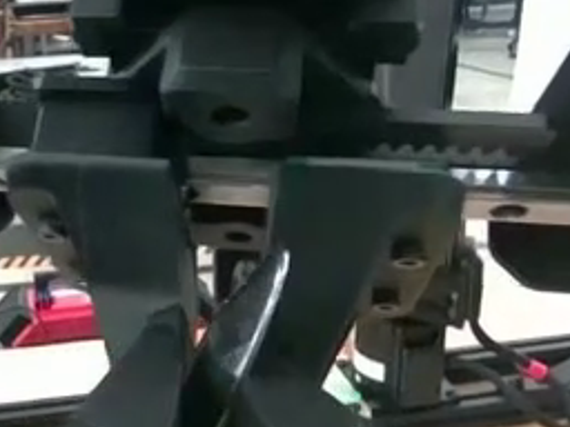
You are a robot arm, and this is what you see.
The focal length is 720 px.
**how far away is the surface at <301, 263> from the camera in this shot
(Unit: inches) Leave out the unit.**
4.7

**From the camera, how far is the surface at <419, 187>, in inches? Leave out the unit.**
4.6

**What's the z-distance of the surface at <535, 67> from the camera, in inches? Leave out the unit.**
173.9

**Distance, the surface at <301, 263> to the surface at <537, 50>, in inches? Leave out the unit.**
179.8

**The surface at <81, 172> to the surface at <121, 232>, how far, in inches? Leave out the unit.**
0.5

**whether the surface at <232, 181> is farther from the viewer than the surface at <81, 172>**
yep

